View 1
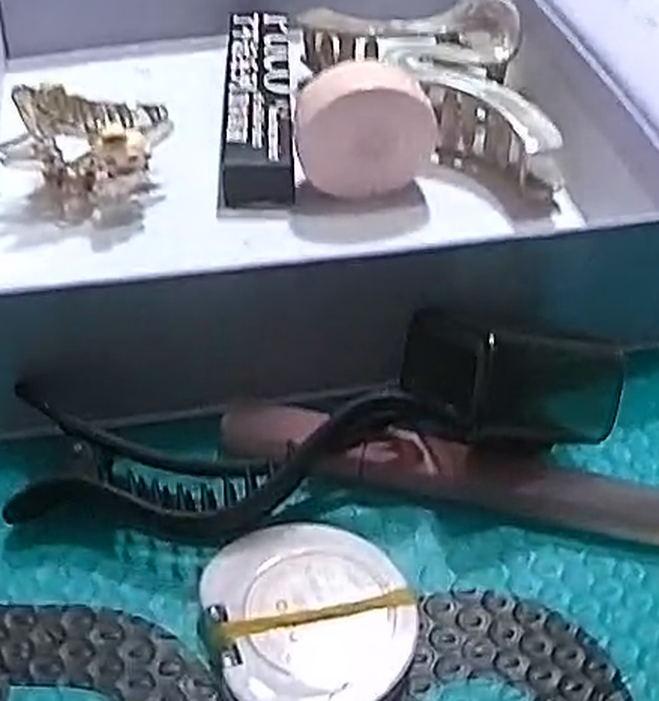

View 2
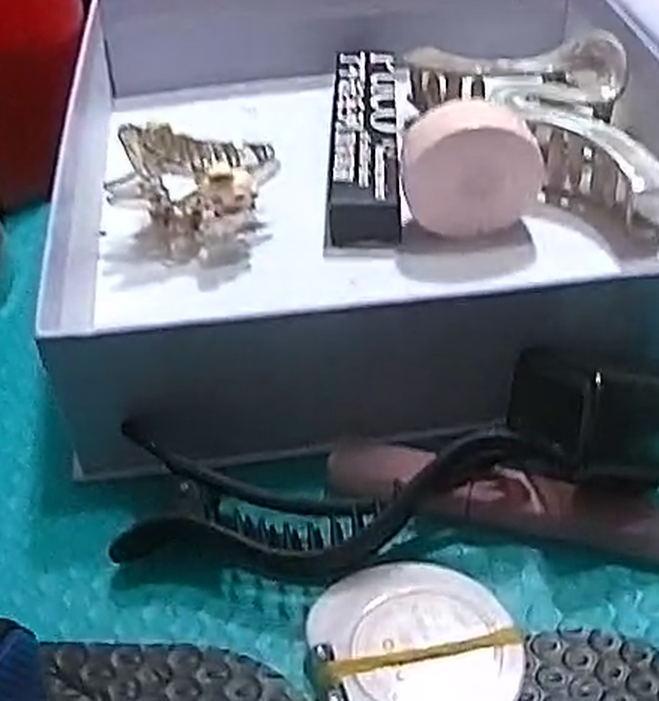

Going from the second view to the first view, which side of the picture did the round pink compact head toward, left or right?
left
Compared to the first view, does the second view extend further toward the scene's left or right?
left
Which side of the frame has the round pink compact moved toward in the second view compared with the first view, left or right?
right
